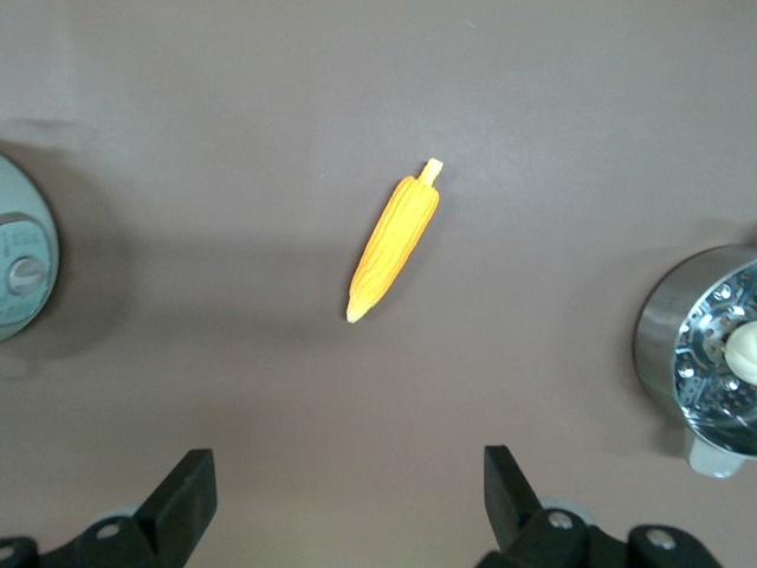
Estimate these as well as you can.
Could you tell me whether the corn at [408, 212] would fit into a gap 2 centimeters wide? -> No.
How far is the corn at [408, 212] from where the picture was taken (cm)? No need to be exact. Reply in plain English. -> The distance from the camera to the corn at [408, 212] is 50 centimeters.
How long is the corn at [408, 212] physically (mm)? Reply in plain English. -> At full length, the corn at [408, 212] measures close to 211 millimeters.
